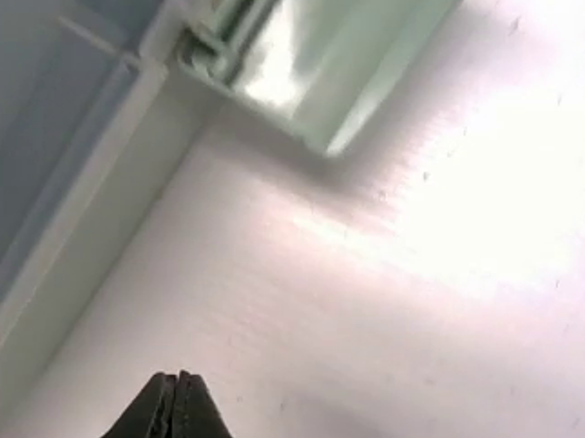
From the viewpoint of this photo, the spot at pixel x=462, y=359 is 27.8 centimetres away.
In camera coordinates, the spot at pixel x=158, y=82 has a depth of 18.8 centimetres.
Along the camera's viewing axis, the spot at pixel x=86, y=116 is 19.3 centimetres out.
Along the camera's viewing axis, the spot at pixel x=569, y=210 is 27.6 centimetres out.
